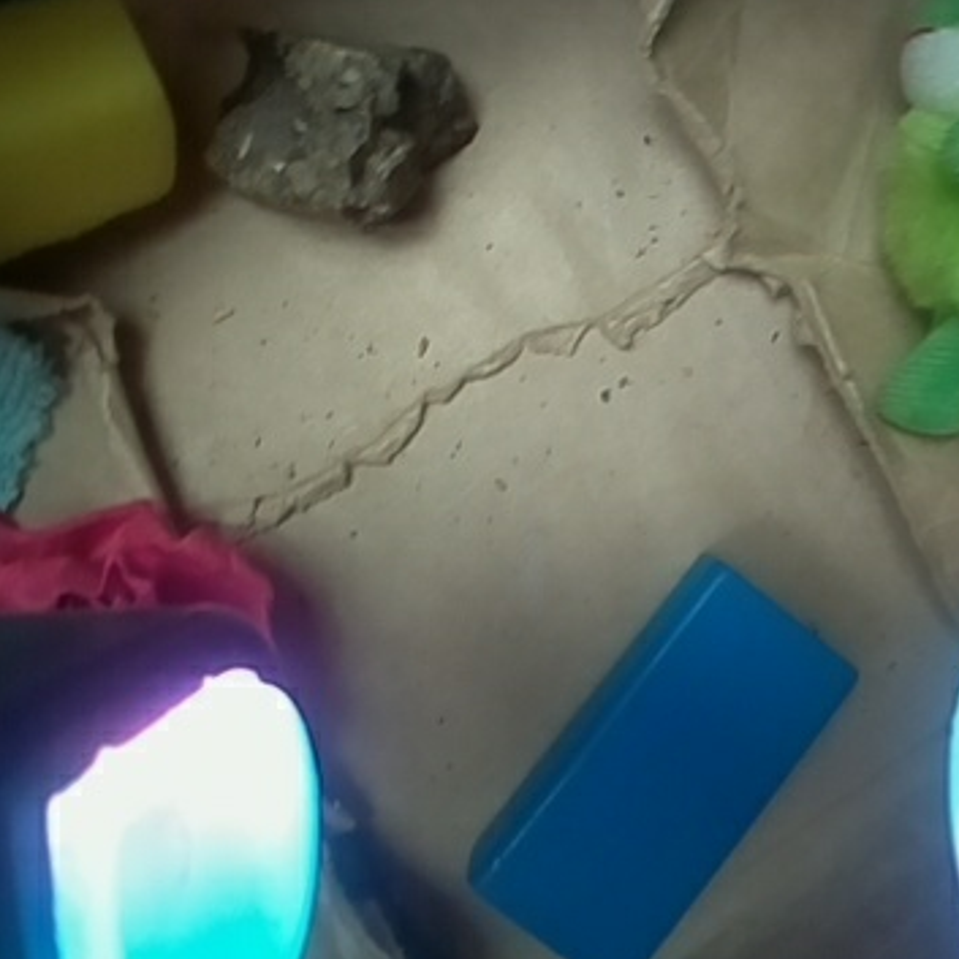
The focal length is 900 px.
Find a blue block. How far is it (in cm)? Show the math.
Position in the image: (656, 781)
Edges: (536, 935), (785, 613)
Size in the image = sqrt((785 - 536)^2 + (935 - 613)^2) = 407 px
Physical size: about 6.5 cm
Distance from the camera = focal length * physical size / size in the image = 900 * 6.5 / 407 = 14.4 cm
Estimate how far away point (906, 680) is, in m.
0.153
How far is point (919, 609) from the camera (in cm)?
15.5
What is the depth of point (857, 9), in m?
0.160
